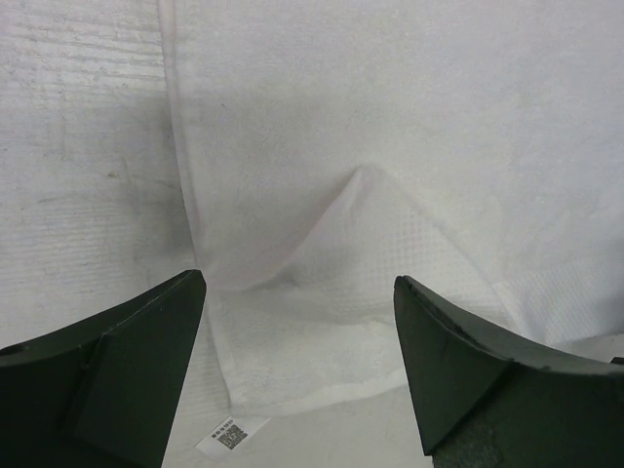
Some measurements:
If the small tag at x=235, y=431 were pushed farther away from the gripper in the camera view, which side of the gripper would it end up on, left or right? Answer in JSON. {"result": "left"}
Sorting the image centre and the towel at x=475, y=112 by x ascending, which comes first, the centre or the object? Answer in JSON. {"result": "the centre"}
